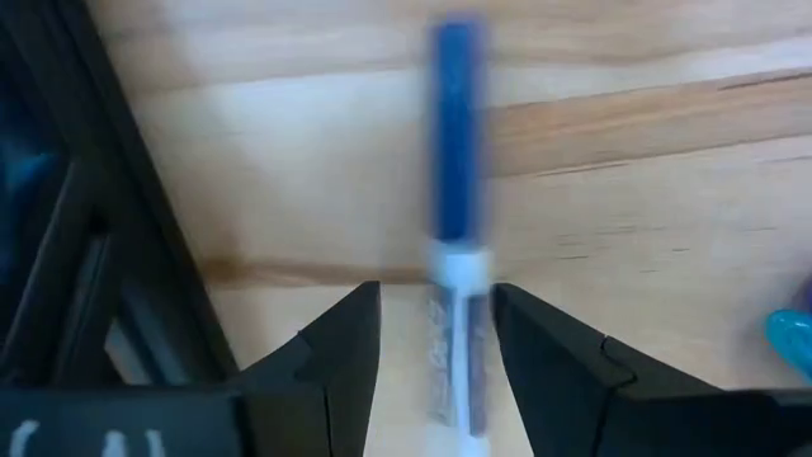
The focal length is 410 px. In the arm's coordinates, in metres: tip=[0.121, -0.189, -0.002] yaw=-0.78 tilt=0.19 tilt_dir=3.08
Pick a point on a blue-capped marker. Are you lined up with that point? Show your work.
Blue-capped marker: at (452, 254)
Where the gripper would land: (448, 292)
Gap right in the picture ≈ 0.001 m
Gap up in the picture ≈ 0.013 m
Picture right, in the arm's axes = (cos(yaw), sin(yaw)) = (cos(-0.78), sin(-0.78)) = (0.711, -0.703)
Picture up, in the arm's axes = (-sin(yaw), cos(yaw)) = (0.703, 0.711)
Move = gap right × picture right + gap up × picture up = 0.001 × (0.711, -0.703) + 0.013 × (0.703, 0.711) = (0.010, 0.009) m
Target = tip + move = (0.121, -0.189) + (0.010, 0.009) = (0.131, -0.180) m
Distance to move = √(0.010² + 0.009²) = 0.013 m
Lined up (within 0.02 m)? 0.013 < 0.02, so yes
